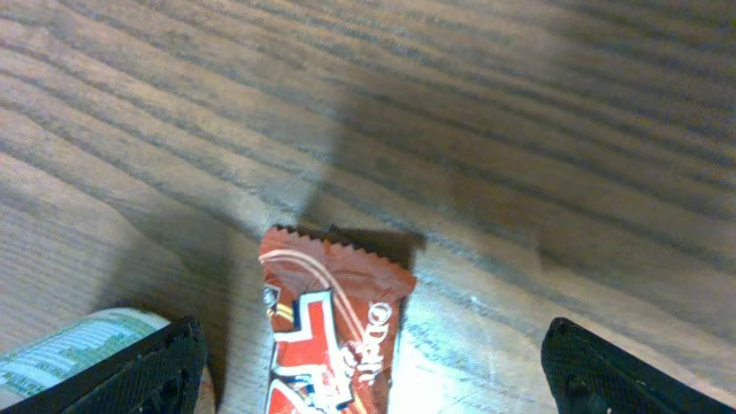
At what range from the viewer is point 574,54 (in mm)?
102

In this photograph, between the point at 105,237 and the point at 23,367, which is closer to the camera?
the point at 23,367

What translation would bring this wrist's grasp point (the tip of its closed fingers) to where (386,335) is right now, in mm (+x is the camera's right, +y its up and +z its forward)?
(6, -3, 11)

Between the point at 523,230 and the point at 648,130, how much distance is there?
0.042 m

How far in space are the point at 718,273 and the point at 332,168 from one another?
0.374ft

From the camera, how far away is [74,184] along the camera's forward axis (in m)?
0.138

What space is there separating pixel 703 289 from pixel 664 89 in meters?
0.057

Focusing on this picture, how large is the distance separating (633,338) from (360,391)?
8.2 cm

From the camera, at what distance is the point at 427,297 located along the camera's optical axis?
0.392ft

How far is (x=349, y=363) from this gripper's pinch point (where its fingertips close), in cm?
1.6

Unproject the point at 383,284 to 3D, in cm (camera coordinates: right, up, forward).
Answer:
(0.4, -2.2, 10.5)

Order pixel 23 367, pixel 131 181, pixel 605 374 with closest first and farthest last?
pixel 605 374, pixel 23 367, pixel 131 181

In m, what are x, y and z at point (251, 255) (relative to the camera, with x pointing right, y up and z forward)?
(-0.041, -0.017, 0.128)

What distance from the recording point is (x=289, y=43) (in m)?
0.115

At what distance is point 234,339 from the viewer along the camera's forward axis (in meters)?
0.135

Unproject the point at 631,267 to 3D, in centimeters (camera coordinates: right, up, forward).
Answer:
(7.5, -1.7, 10.7)

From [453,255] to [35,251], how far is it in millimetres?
161

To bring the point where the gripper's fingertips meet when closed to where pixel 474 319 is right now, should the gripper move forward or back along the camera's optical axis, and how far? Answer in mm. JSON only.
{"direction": "forward", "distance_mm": 22}

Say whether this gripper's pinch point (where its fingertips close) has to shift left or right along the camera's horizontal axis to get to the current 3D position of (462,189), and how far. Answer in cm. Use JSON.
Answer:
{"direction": "right", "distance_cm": 2.9}

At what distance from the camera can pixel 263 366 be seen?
0.441ft

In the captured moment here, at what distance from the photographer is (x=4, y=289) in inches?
5.95

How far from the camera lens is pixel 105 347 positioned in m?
0.112

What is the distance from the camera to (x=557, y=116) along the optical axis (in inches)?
4.12

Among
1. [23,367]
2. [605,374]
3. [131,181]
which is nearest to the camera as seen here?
[605,374]

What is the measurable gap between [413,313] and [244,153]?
3.00 inches

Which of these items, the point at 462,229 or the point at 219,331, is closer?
the point at 462,229

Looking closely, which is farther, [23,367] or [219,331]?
[219,331]
